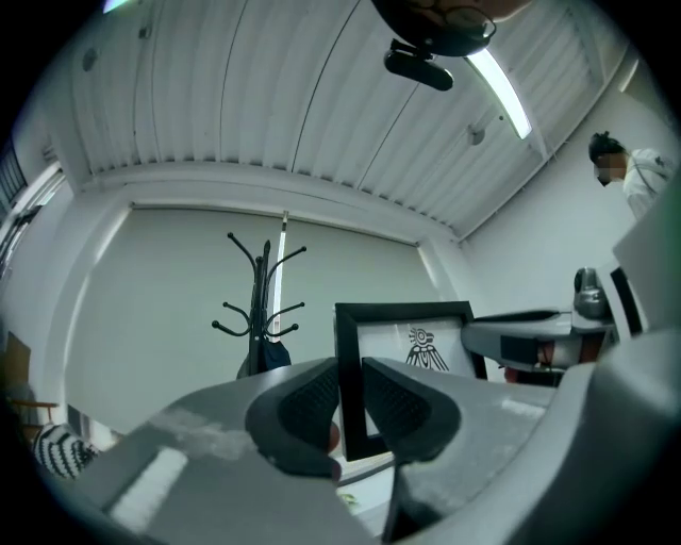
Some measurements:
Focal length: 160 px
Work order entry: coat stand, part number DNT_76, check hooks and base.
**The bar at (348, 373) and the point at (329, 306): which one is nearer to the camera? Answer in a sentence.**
It's the bar at (348, 373).

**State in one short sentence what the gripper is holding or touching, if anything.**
The gripper is holding a black picture frame by its edge.

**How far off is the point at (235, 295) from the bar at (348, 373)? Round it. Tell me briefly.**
Just about 1.1 m.

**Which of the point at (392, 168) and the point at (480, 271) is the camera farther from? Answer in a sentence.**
That would be the point at (480, 271).

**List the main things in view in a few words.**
Coat rack, framed drawing, window blinds, ceiling light, people, gripper.

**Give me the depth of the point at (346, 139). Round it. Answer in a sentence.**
The depth is 1.2 m.

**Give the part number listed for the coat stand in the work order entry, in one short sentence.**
The part number listed for the coat stand is DNT_76.

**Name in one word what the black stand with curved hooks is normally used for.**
Hanging

